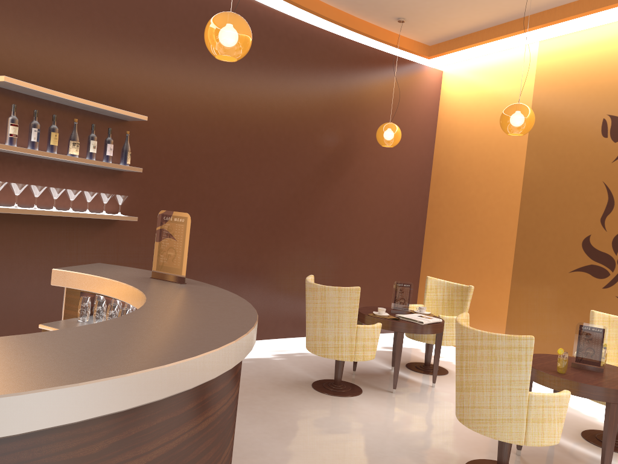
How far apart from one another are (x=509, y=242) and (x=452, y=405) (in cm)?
231

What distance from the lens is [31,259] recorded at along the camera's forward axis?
4.11 meters

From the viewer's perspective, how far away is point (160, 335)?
6.14 ft

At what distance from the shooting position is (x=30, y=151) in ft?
12.3

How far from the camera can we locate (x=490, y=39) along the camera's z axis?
6.26m

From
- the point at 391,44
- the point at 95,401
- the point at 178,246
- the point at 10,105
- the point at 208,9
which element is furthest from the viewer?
the point at 391,44

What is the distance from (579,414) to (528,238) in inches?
77.7

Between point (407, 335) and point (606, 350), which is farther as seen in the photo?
point (407, 335)

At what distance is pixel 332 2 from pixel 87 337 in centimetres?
530

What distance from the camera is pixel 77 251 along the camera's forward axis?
4.45 metres

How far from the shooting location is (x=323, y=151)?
650cm

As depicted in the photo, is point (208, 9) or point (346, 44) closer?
point (208, 9)

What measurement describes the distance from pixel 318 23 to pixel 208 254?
10.0 feet

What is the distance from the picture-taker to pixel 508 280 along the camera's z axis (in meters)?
6.31

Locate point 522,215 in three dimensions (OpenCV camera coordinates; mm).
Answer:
(2477, -186, 6213)

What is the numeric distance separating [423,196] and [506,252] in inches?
60.6

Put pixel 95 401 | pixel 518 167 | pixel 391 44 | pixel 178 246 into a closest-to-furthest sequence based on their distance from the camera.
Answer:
pixel 95 401 → pixel 178 246 → pixel 518 167 → pixel 391 44

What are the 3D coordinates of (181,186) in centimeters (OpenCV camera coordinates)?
(-125, -44, 527)

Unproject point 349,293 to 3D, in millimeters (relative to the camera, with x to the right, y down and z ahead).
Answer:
(345, 531, 4598)

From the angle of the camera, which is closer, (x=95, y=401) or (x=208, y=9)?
(x=95, y=401)

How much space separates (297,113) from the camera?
245 inches

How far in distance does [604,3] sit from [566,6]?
41 centimetres

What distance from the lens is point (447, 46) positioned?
6.84 m
